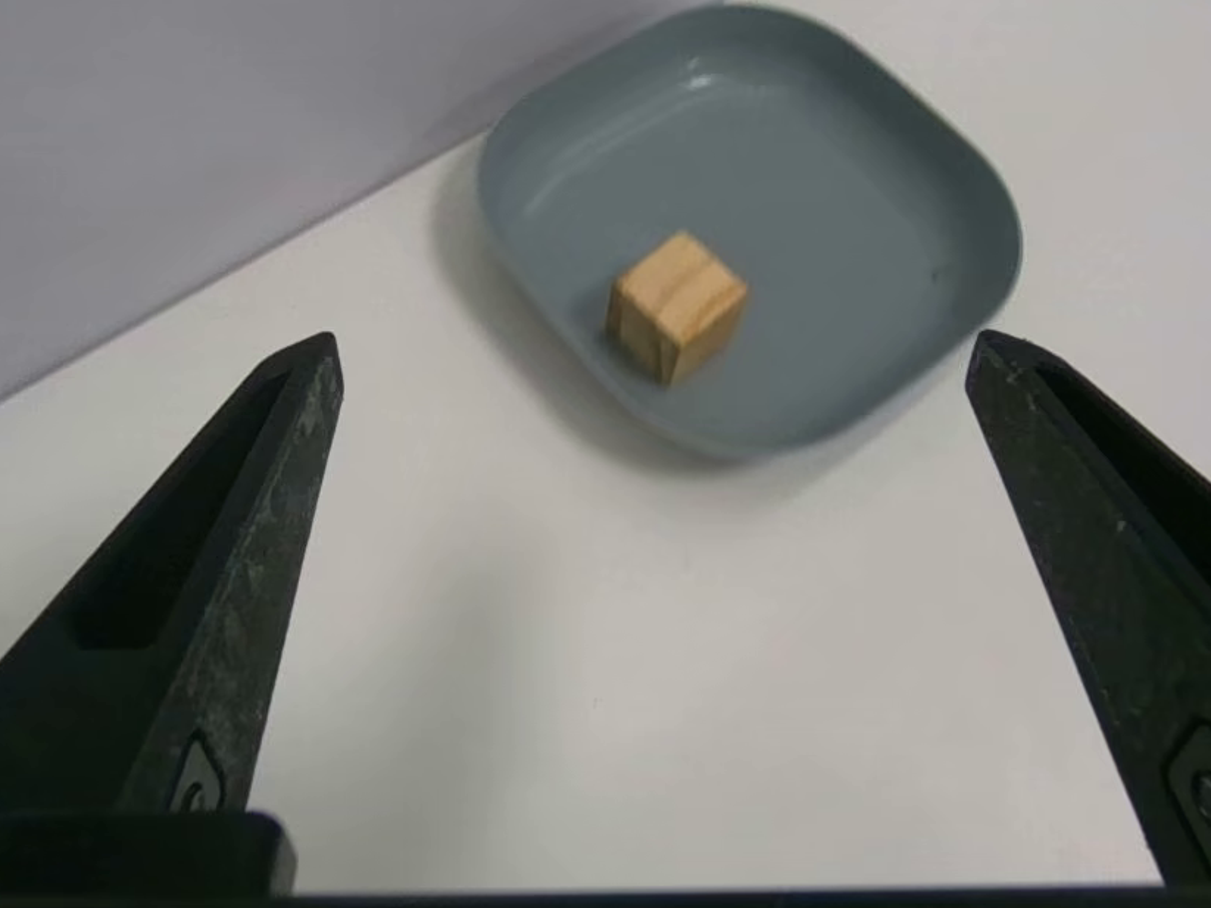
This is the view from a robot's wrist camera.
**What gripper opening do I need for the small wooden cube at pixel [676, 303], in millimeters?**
It measures about 34 mm.

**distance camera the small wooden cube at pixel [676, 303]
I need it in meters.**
Around 0.240 m.

